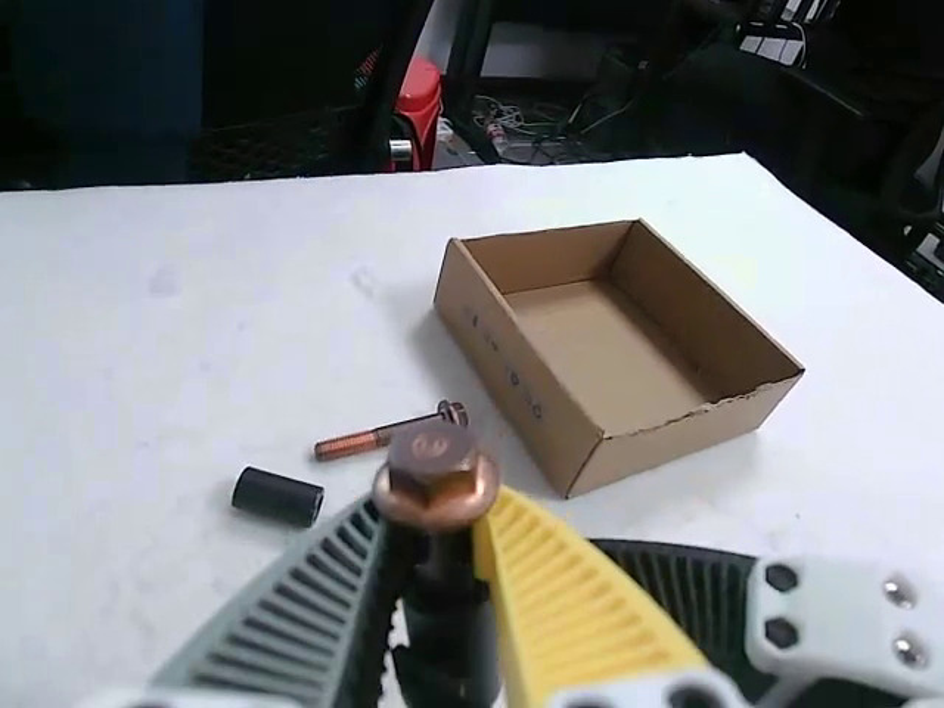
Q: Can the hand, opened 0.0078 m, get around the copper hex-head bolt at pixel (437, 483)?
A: no
